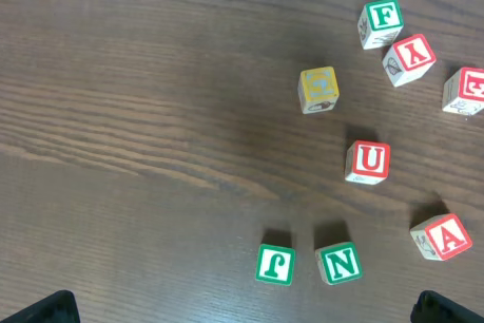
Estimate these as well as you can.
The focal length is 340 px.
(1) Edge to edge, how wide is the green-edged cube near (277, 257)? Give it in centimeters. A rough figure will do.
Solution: 3 cm.
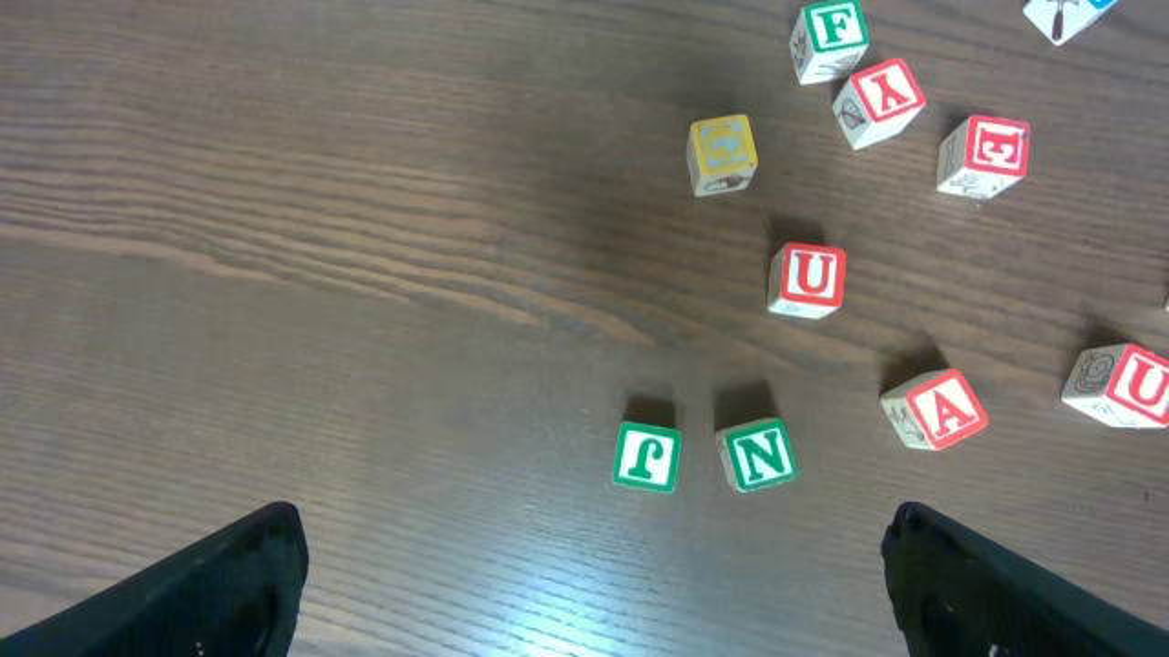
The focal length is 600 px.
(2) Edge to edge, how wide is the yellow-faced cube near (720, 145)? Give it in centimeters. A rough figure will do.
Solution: 4 cm.
